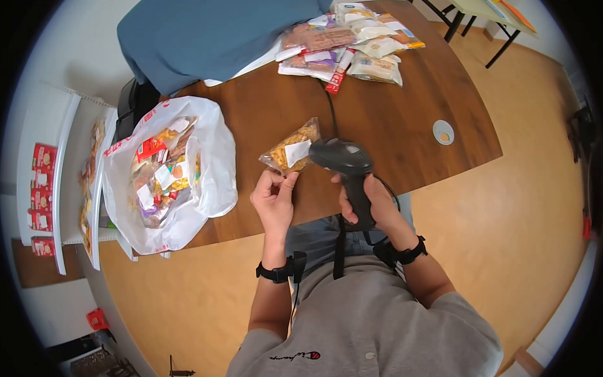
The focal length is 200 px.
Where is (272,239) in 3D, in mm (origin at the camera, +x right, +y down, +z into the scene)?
(-52, 93, 347)

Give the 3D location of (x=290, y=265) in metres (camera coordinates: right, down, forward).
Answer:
(-0.022, 0.159, 0.387)

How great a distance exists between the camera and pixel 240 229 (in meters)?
0.416

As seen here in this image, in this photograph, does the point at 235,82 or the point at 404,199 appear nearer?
the point at 235,82

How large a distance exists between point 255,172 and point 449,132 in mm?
449

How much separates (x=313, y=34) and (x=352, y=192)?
325 millimetres

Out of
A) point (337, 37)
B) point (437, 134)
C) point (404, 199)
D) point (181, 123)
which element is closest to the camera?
point (337, 37)

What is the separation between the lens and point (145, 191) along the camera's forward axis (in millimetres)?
389

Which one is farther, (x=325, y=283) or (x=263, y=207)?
(x=325, y=283)

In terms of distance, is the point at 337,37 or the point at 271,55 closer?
the point at 337,37

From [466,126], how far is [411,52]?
23.0 centimetres

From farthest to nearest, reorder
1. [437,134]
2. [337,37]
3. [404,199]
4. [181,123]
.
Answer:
[404,199] > [181,123] > [437,134] > [337,37]

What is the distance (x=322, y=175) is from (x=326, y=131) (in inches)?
3.60

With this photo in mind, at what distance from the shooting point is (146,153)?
1.358 ft

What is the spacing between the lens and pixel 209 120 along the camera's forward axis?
386 mm

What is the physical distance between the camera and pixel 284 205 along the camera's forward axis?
33.6 cm

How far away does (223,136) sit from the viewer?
0.373 m

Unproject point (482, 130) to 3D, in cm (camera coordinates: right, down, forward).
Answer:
(44.0, -14.1, 30.7)

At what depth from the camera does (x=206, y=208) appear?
344 millimetres

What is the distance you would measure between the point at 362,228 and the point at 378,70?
329 mm

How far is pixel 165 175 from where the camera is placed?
0.397 meters

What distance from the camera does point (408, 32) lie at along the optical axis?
0.333 m

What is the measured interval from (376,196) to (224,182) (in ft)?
0.861
